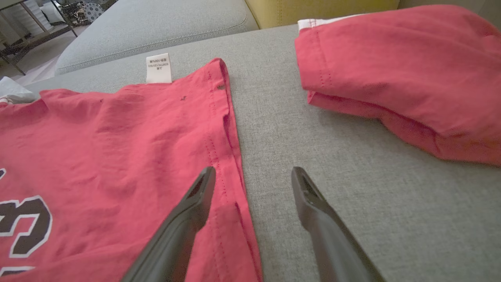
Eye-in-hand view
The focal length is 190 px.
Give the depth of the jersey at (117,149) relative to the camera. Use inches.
The jersey at (117,149) sits about 6 in away.

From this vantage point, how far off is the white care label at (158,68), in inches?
8 in.

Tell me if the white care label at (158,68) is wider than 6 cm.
No.

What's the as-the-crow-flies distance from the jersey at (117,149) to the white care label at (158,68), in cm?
It comes to 10 cm.

